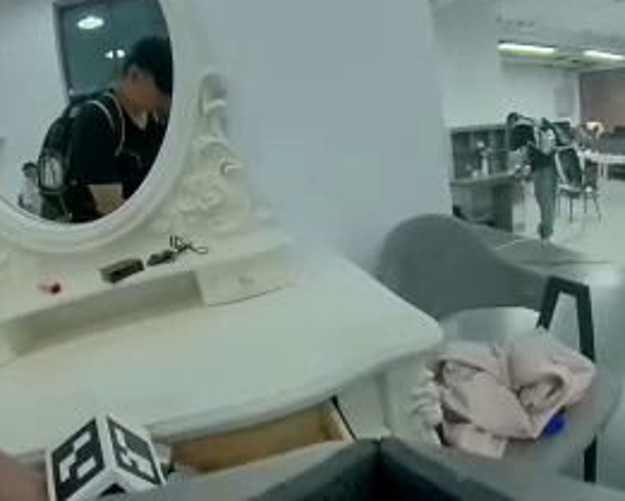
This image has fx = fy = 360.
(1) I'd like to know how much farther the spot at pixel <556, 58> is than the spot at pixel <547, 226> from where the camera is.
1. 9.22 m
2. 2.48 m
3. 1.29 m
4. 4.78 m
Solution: 3
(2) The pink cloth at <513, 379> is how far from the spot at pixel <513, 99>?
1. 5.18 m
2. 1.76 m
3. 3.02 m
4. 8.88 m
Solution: 1
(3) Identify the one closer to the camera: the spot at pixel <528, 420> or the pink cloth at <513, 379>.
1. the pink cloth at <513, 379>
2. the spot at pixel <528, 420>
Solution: 2
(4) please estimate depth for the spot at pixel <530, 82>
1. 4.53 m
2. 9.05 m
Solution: 1
